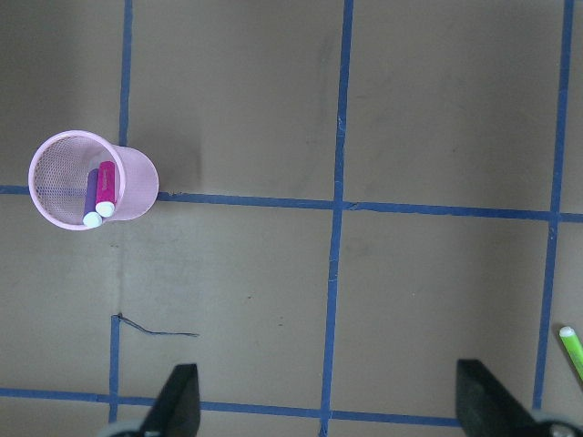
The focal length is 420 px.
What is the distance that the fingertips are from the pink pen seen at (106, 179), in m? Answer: ~0.316 metres.
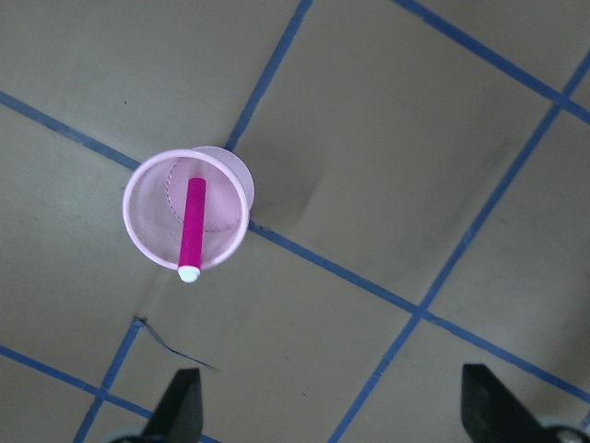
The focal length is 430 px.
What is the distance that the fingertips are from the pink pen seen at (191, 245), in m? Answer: ~0.178 metres.
